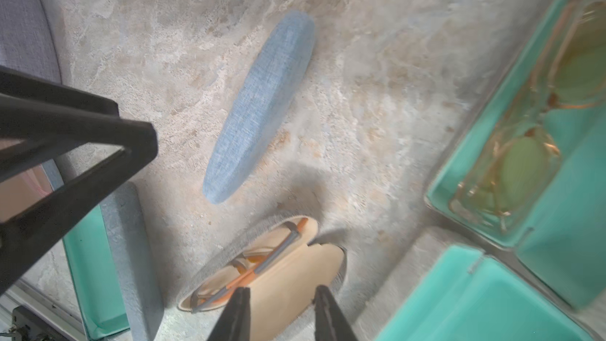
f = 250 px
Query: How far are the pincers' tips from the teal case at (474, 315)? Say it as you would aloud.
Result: Eighteen centimetres.
